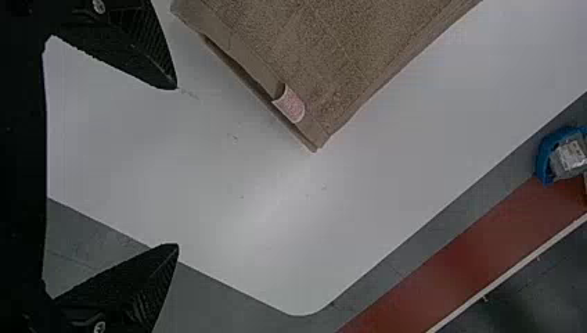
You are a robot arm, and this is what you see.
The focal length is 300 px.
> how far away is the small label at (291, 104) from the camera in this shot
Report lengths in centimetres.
22.7 cm
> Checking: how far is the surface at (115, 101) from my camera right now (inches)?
8.6 in
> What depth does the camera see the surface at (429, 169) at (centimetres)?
34.4 cm
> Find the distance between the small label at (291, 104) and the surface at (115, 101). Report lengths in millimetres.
129 mm
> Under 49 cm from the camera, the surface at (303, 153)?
yes
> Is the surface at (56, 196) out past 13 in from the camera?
no
